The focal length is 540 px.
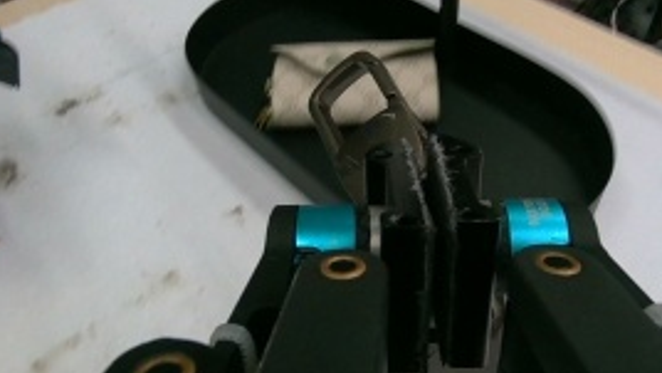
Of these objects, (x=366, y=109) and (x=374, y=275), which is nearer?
(x=374, y=275)

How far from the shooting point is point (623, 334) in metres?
0.057

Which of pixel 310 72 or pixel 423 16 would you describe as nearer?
pixel 310 72

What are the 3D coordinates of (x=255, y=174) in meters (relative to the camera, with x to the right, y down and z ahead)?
(-0.043, -0.007, 0.321)

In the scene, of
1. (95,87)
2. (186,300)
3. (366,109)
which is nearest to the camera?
(186,300)

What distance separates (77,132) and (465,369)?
0.335 meters

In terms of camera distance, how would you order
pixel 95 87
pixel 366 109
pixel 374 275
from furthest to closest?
pixel 95 87 > pixel 366 109 > pixel 374 275

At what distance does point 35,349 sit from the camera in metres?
0.258

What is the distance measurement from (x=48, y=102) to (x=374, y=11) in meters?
0.240

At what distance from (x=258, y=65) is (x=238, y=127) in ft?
0.278

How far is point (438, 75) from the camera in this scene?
35.6 cm

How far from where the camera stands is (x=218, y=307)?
10.28 inches

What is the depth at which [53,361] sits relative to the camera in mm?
252

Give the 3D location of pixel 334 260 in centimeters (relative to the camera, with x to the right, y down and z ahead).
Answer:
(0.1, 1.1, 7.7)

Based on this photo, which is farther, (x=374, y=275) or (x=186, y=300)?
(x=186, y=300)

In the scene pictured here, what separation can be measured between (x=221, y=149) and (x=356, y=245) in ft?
0.860

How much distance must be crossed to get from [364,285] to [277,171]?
0.827 feet

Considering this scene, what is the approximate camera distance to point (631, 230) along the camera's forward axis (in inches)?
10.41

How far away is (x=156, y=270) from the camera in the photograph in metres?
0.281

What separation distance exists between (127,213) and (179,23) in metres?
0.198

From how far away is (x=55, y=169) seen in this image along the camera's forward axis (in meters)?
0.343

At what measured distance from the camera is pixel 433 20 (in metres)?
0.360

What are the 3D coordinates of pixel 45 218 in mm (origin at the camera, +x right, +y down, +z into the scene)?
(-160, 19, 315)
